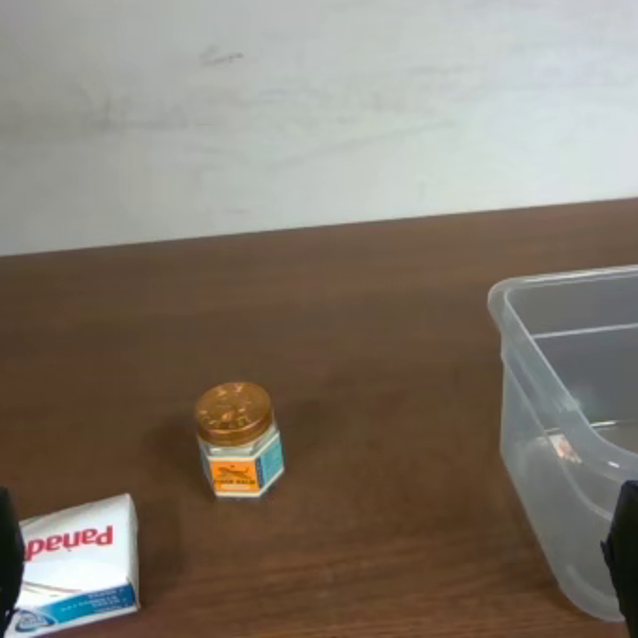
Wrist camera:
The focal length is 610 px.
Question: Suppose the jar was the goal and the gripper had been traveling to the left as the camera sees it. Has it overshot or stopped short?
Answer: stopped short

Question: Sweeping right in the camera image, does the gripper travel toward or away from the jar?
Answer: away from

